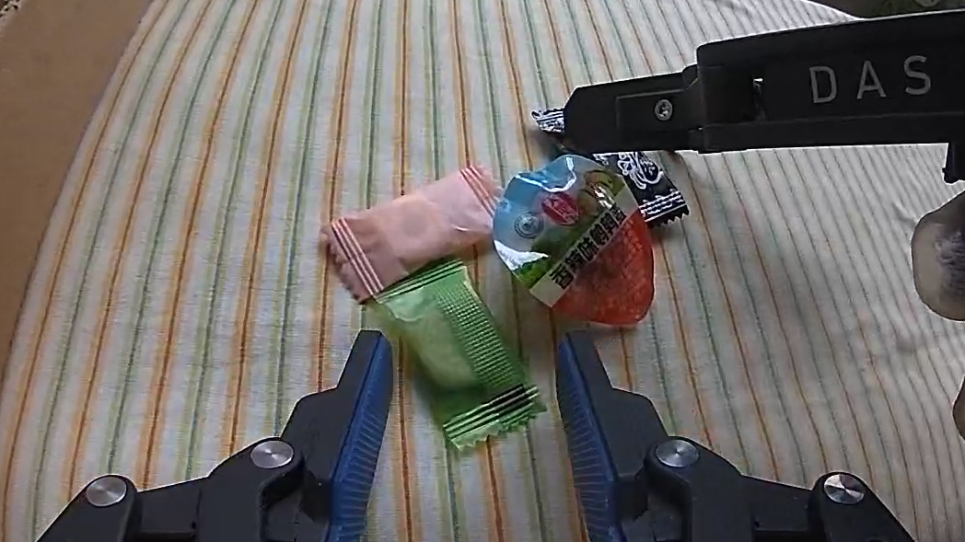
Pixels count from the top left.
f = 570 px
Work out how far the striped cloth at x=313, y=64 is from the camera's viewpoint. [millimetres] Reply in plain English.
Along the camera's viewing axis, the striped cloth at x=313, y=64 is 177 millimetres out.
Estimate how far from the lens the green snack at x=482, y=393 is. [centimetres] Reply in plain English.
The estimated depth of the green snack at x=482, y=393 from the camera is 12.4 centimetres.
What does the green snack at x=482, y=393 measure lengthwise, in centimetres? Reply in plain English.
The real-world length of the green snack at x=482, y=393 comes to approximately 4.4 centimetres.
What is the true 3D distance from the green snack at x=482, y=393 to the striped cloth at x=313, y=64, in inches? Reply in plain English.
A straight line from the green snack at x=482, y=393 to the striped cloth at x=313, y=64 would be 4.6 inches long.
